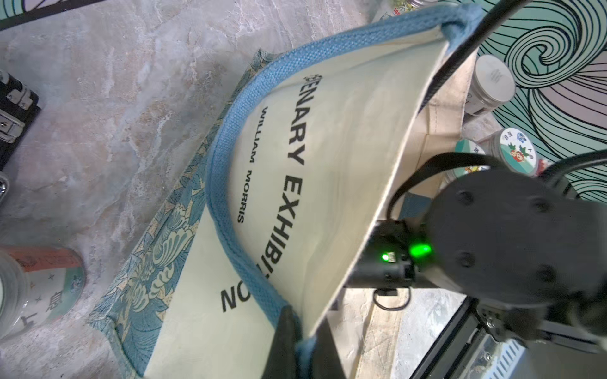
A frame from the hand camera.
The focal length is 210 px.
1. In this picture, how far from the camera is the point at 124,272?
25.2 cm
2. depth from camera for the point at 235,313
11.9 cm
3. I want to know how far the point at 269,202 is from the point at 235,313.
6.1 cm
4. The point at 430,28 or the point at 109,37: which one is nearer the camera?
the point at 430,28
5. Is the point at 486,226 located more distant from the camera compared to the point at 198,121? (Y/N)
N
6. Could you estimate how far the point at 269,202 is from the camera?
12.2 cm
